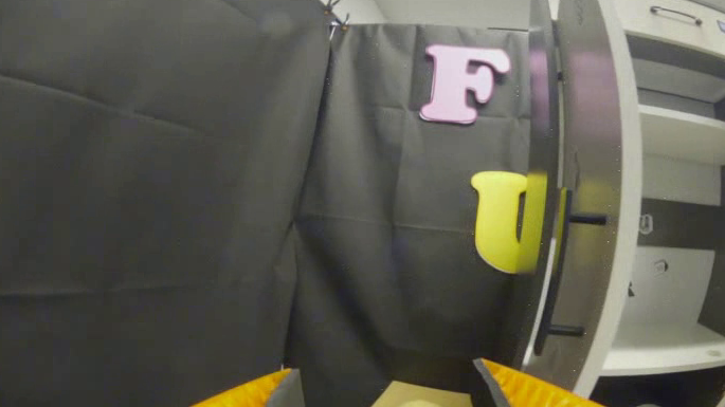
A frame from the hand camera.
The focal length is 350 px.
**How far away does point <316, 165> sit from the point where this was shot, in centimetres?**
about 105.1 centimetres

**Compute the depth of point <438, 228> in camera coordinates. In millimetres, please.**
about 944 millimetres

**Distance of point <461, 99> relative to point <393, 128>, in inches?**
about 9.9 inches

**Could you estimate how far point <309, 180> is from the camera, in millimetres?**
about 1049 millimetres

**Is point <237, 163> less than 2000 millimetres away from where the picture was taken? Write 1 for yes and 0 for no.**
1

